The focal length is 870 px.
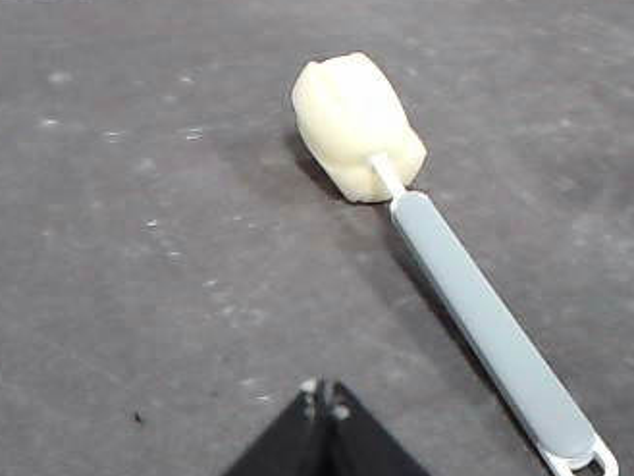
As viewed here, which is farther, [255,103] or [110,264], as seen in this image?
[255,103]

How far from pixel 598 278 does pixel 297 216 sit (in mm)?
143

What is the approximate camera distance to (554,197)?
1.491 feet

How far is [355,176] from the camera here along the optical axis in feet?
1.415

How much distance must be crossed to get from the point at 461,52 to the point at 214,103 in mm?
202

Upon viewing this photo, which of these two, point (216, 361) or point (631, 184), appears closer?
point (216, 361)

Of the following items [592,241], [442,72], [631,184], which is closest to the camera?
[592,241]

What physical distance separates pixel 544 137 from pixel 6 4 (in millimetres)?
442

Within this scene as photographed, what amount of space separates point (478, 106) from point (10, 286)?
31.4cm

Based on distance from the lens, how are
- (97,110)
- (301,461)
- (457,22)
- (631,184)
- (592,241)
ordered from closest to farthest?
(301,461), (592,241), (631,184), (97,110), (457,22)

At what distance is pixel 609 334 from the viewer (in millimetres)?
355

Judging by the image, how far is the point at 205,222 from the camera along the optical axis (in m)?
0.423

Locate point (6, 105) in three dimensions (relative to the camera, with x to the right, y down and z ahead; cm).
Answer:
(-18.8, -8.1, 53.4)

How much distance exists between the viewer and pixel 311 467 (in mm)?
107

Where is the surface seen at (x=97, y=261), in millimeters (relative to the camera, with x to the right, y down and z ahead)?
(-98, 10, 391)

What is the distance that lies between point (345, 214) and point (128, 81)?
0.218 m

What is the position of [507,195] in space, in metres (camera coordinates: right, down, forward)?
(0.100, -0.022, 0.455)

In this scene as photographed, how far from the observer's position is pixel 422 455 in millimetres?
294

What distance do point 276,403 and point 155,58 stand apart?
1.193 feet

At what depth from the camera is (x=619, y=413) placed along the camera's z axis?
1.033ft

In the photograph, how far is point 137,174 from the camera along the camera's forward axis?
46.2 centimetres

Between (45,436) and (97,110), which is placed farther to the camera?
(97,110)

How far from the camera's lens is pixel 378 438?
4.27 inches
